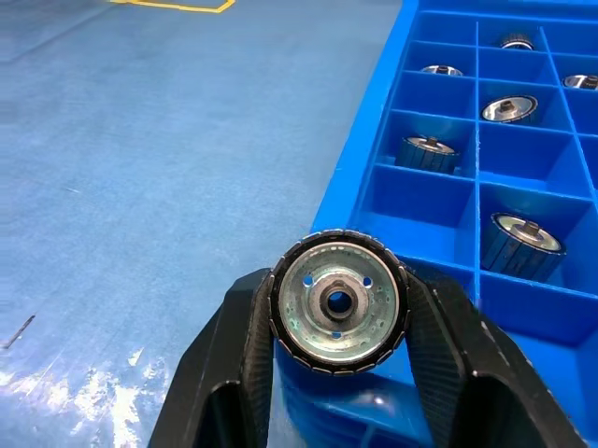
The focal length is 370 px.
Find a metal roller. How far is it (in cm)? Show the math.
Position in the image: (339, 300)
Endpoints: (338, 231), (338, 374)
Span in pixels = 374 − 231 = 143 px
Physical span ≈ 3.4 cm
Distance = focal length × physical span ÷ span in pixels = 370 × 3.4 ÷ 143 = 8.8 cm
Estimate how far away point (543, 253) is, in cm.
15.9
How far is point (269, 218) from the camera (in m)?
0.223
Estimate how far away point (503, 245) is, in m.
0.169
